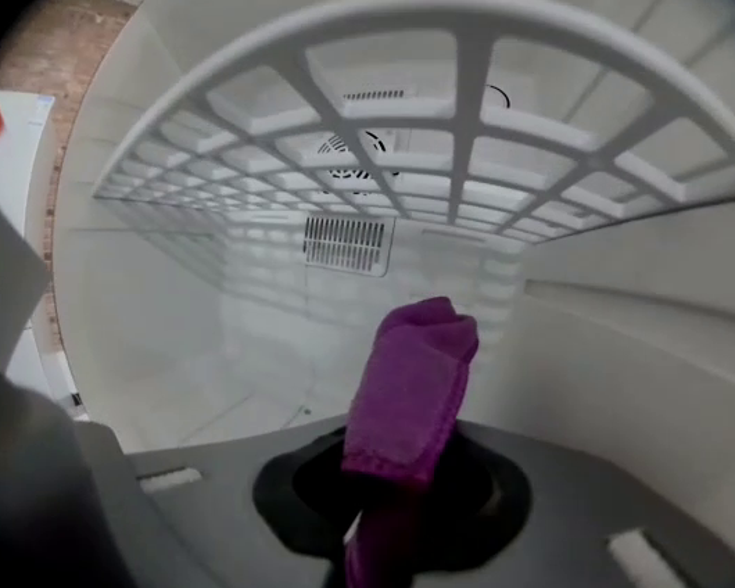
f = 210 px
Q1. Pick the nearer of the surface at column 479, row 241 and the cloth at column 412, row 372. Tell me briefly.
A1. the cloth at column 412, row 372

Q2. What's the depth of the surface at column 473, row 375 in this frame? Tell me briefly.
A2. It's roughly 162mm from the lens.

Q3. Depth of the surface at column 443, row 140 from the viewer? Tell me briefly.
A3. 148mm, roughly.

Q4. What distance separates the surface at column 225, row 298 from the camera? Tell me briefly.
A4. Approximately 270mm.

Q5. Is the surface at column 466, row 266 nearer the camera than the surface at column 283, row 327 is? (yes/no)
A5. yes

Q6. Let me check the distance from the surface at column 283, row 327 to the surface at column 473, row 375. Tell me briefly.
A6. About 210mm.

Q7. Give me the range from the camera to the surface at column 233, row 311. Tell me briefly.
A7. 266mm.

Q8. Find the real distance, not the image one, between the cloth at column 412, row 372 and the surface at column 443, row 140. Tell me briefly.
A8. ~179mm

